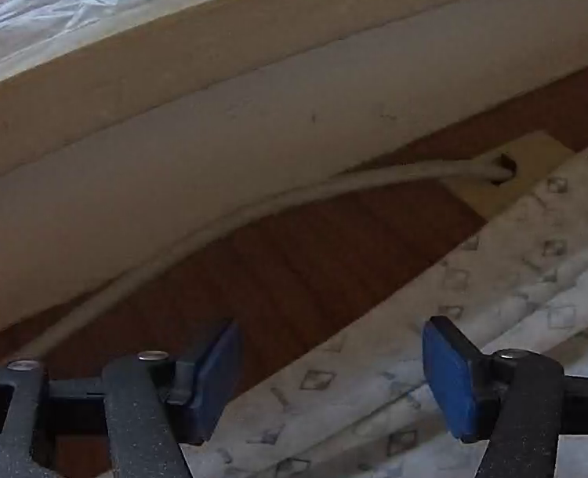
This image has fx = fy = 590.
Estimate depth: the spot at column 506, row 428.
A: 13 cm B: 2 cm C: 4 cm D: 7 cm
D
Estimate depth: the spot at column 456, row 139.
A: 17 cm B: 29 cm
B
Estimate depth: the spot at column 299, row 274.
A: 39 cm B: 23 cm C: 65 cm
B
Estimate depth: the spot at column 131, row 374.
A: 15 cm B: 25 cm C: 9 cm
C
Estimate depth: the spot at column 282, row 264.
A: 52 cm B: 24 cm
B
